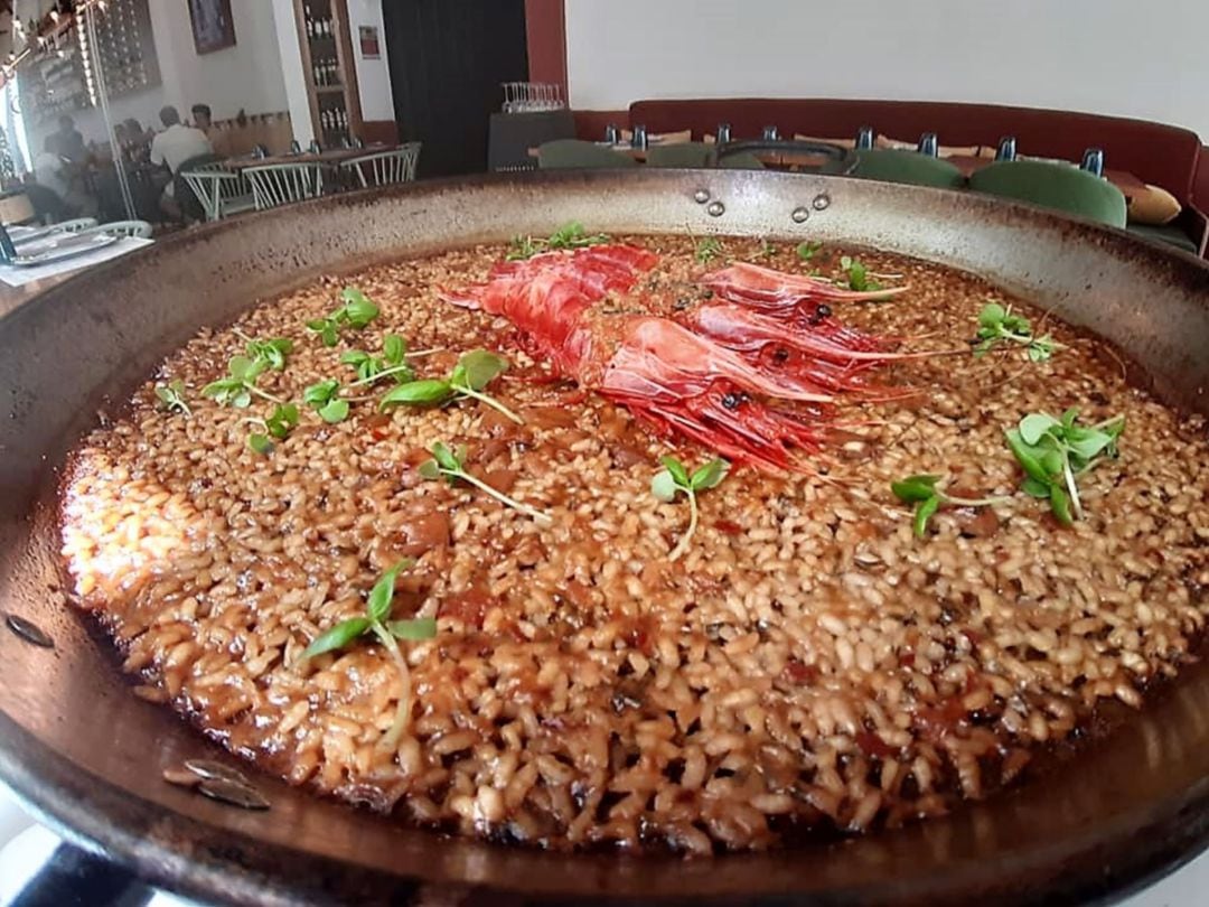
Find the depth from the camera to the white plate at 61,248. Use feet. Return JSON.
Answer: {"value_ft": 6.4}
